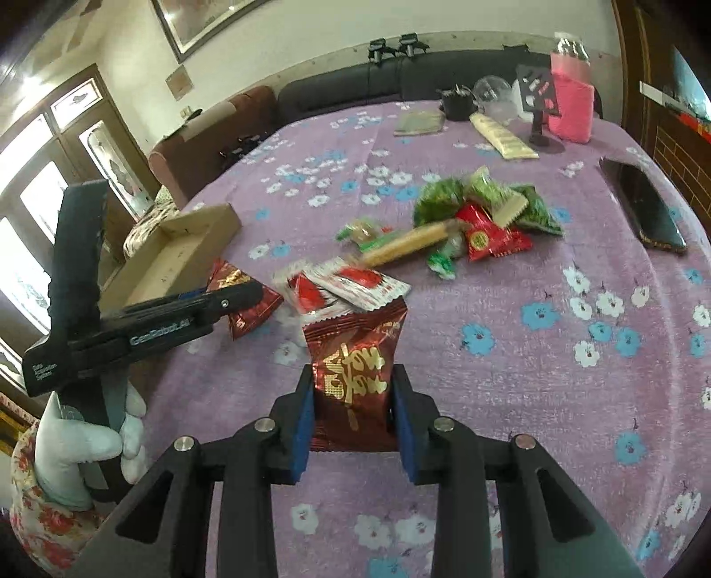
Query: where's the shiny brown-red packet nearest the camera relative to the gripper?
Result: It is between the two gripper jaws.
Query: How far back from the lens is the pale long packet at (502, 136)? Give it in inches.
Result: I'd say 10.9 inches.
Query: Which one's nearer, the black stand at (540, 102) or the surface at (450, 445)?
Result: the surface at (450, 445)
Query: What's the depth to the surface at (203, 316)? Give it in inches.
Result: The surface at (203, 316) sits about 5.1 inches away.
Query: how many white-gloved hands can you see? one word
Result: One
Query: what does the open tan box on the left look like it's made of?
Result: It looks like it's made of cardboard.
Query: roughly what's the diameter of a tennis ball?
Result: About 6.7 cm
